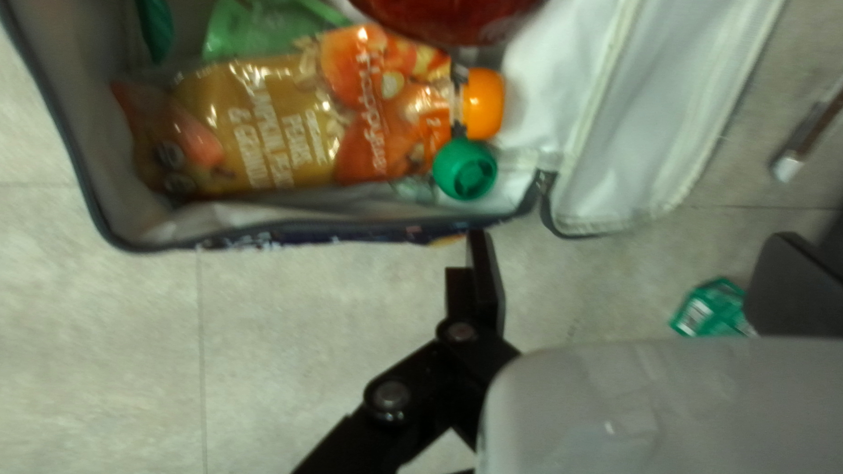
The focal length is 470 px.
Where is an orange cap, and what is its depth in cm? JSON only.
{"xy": [482, 103], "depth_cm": 21.7}
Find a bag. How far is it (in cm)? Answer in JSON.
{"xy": [296, 231], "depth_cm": 19.0}
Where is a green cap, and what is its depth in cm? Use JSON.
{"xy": [464, 169], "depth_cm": 23.5}
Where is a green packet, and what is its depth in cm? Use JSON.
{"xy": [262, 26], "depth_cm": 19.5}
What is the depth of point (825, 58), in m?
0.373
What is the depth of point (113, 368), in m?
0.281
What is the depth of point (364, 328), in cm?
33.6
